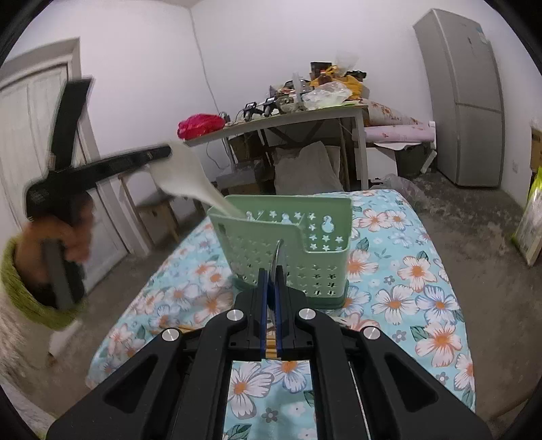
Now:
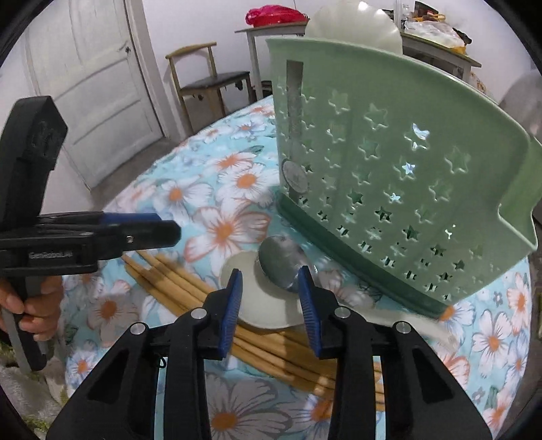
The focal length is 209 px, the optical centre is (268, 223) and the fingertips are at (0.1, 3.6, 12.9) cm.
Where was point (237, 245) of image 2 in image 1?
[221, 309]
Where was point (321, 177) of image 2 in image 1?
[246, 265]
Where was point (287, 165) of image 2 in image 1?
[232, 264]
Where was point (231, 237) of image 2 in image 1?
[217, 306]
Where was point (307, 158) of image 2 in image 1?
[238, 259]
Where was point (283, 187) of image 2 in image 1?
[234, 275]
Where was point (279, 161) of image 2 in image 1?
[228, 263]
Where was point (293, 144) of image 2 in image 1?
[231, 255]
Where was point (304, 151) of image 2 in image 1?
[236, 256]
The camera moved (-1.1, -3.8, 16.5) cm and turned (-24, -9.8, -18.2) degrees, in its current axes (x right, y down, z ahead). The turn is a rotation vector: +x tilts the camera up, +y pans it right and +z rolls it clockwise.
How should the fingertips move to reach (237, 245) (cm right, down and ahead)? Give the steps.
Same point in image 1: (221, 309)
Lens distortion: too large to triangulate
Depth by eye ≈ 16.4 cm
Right of the camera = (x − centre x) × depth / focal length = (237 − 268) × 16.4 / 209 = -2.4 cm
Down from the camera = (y − centre y) × depth / focal length = (245 − 223) × 16.4 / 209 = 1.7 cm
From the fingertips = (right, down, depth) − fingertips = (-2.4, 1.7, 16.4) − (0.1, 3.6, 12.9) = (-2.5, -1.9, 3.5) cm
Between the fingers? no
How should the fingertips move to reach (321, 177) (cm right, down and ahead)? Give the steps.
Same point in image 1: (246, 265)
Lens distortion: too large to triangulate
Depth by eye ≈ 11.9 cm
Right of the camera ≈ 3.1 cm
Down from the camera ≈ -2.8 cm
From the fingertips = (right, down, depth) − fingertips = (3.1, -2.8, 11.9) − (0.1, 3.6, 12.9) = (3.0, -6.4, -1.0) cm
Between the fingers? no
